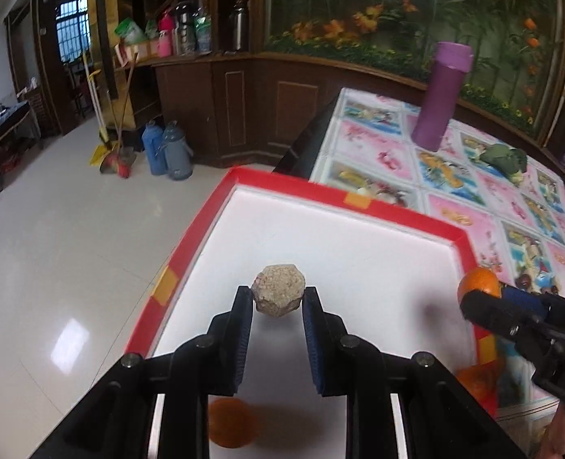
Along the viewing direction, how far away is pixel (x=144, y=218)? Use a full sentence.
From where the picture was taken, pixel (x=144, y=218) is about 127.6 cm away.
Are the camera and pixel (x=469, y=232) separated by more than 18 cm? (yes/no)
yes
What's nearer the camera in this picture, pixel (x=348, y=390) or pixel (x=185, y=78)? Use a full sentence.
Of pixel (x=185, y=78) and pixel (x=348, y=390), the one nearer the lens is pixel (x=348, y=390).
